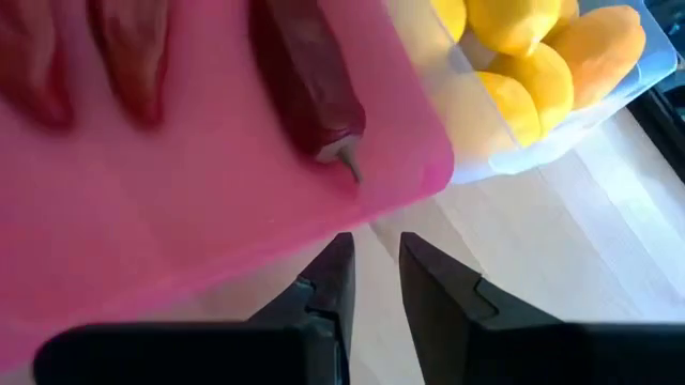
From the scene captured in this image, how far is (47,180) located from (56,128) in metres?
0.025

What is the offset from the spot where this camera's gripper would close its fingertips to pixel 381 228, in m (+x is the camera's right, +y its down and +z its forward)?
(0.012, 0.003, 0.092)

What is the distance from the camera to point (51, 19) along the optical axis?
14.8 centimetres

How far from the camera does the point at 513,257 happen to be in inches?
8.93

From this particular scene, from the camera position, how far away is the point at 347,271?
7.9 centimetres

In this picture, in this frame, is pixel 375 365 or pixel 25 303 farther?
pixel 375 365

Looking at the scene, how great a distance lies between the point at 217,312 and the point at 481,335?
135 mm

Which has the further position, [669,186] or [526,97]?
[669,186]

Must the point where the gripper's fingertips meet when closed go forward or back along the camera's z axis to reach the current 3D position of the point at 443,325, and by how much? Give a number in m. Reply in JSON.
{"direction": "back", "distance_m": 0.037}

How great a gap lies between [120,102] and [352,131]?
0.117 m

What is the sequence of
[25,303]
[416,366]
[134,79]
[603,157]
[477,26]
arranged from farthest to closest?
[603,157], [477,26], [416,366], [134,79], [25,303]

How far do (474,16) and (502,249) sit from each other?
0.145 m

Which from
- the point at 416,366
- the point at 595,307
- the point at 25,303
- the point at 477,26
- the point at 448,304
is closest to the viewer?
the point at 448,304

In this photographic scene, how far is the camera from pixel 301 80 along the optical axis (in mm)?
177

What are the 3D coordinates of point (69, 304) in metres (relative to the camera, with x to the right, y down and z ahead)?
(-0.112, 0.047, 0.142)

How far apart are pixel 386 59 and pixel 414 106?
0.029 m

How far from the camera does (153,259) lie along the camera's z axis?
0.158 meters

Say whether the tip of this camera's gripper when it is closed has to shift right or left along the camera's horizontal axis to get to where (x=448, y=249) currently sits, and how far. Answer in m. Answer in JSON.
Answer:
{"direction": "right", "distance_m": 0.055}

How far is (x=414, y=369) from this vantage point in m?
0.183

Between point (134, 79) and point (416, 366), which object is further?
point (416, 366)

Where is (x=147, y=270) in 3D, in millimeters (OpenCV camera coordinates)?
(-87, 35, 155)

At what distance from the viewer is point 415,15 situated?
0.203m

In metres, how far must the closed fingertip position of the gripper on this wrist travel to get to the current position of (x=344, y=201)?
0.089

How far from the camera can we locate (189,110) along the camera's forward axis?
0.184 metres

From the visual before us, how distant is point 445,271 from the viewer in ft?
0.256

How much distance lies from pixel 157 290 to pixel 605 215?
0.308m

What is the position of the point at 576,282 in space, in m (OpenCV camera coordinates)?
(0.162, 0.063, 0.238)
